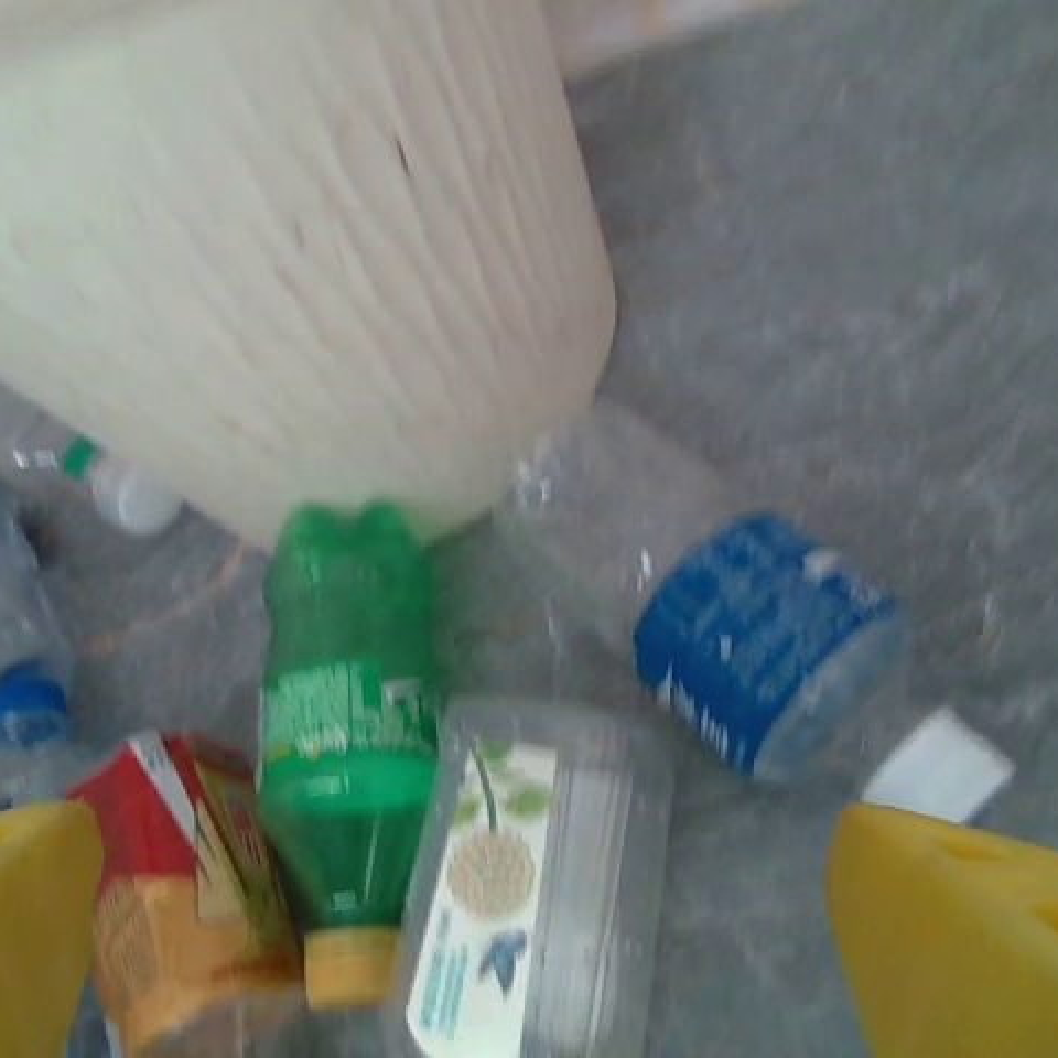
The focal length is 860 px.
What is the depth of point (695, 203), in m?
0.39
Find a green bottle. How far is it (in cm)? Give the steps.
Position in the image: (333, 706)
Edges: (336, 1006), (359, 511)
Apparent size = sqrt((359 - 336)**2 + (1006 - 511)**2) = 496 px
Physical size ~ 15.8 cm
Distance = focal length * physical size / apparent size = 860 * 15.8 / 496 = 27.4 cm
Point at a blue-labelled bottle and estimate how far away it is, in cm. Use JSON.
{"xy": [759, 635], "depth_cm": 21.5}
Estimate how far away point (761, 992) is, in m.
0.23
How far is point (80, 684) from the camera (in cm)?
39.4
